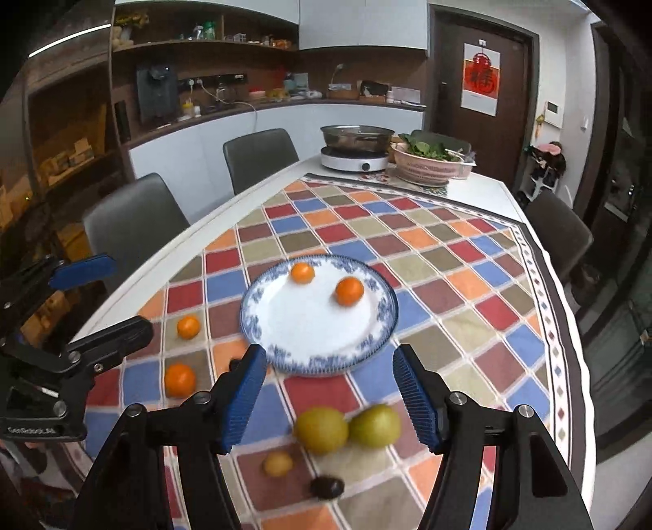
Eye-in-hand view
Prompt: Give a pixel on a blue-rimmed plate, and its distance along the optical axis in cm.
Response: x=285, y=359, 28.0 cm

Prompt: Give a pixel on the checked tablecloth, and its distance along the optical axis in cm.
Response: x=448, y=261, 43.9 cm

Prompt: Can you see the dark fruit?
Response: yes

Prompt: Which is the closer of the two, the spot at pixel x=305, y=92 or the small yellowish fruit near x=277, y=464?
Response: the small yellowish fruit near x=277, y=464

